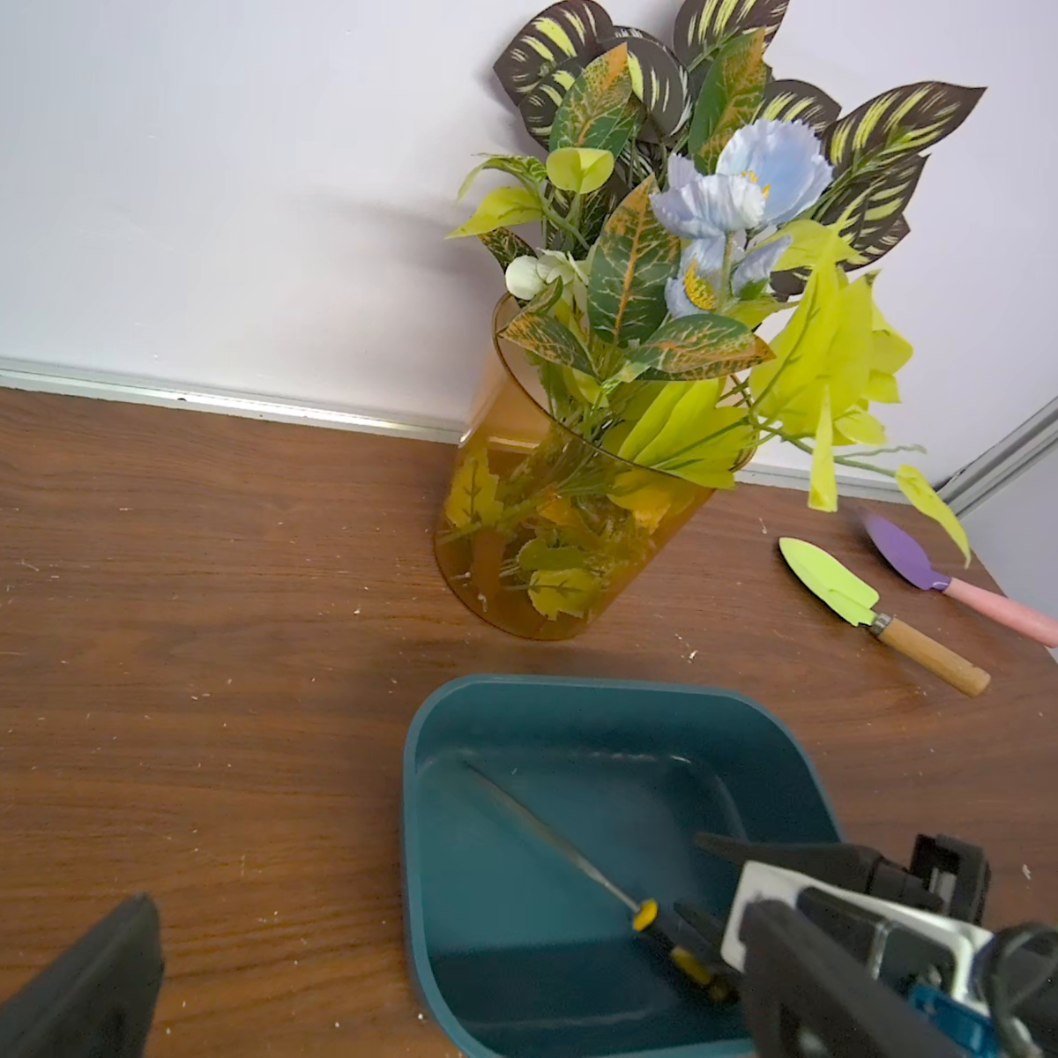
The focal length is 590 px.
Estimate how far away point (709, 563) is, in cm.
53.4
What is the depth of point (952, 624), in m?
0.587
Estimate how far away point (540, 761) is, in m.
0.368
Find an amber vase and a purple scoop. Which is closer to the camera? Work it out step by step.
Amber vase: pixel (556, 519), depth ≈ 36.1 cm
Purple scoop: pixel (897, 545), depth ≈ 61.8 cm
Comparison: 36.1 < 61.8
Closer to the camera: amber vase
